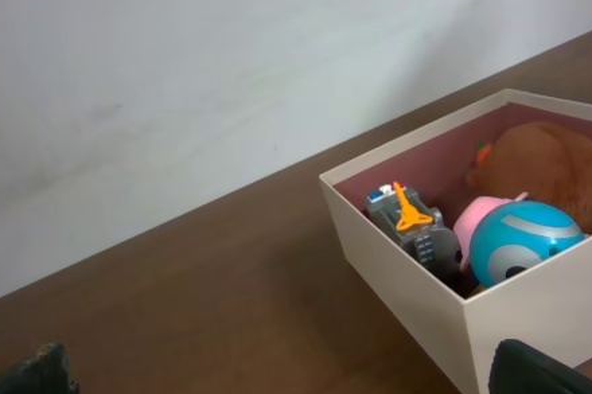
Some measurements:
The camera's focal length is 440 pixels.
- The gripper needs to line up with the container at pixel (583,303); what side-to-side move does that take?
- right 15.4cm
- How far must I push the gripper forward so the fingertips line up with the container at pixel (583,303)?
- 11.0cm
